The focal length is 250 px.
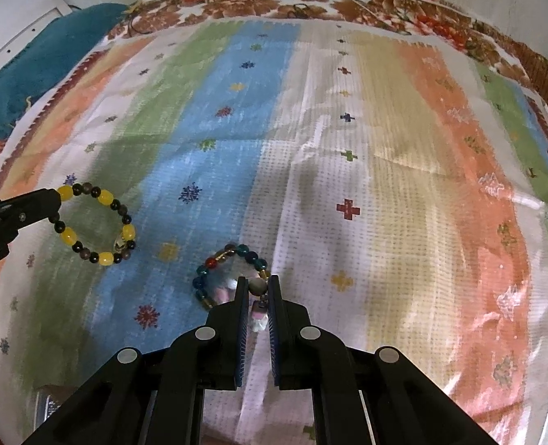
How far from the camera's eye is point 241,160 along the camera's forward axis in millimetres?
233

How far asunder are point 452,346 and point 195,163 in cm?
28.6

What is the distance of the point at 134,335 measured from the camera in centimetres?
16.3

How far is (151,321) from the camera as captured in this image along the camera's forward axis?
0.169 metres

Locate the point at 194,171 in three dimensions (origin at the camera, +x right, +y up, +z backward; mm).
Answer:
(-77, 50, -234)

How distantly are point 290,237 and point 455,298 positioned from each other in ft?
0.491

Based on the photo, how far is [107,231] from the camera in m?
0.208

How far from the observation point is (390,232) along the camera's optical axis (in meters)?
0.188

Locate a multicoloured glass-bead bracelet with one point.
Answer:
[221,269]

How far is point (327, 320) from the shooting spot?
6.43 inches

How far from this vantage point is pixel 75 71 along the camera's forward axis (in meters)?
0.432

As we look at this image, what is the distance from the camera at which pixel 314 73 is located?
0.978 ft

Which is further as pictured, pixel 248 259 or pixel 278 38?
pixel 278 38

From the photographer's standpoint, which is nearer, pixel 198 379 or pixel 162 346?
pixel 198 379

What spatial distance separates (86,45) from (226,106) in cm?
66.6

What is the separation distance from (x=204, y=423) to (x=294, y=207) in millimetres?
183

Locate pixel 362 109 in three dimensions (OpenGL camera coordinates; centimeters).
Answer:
(10.4, 13.1, -25.9)

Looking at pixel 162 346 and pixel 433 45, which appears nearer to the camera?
pixel 162 346
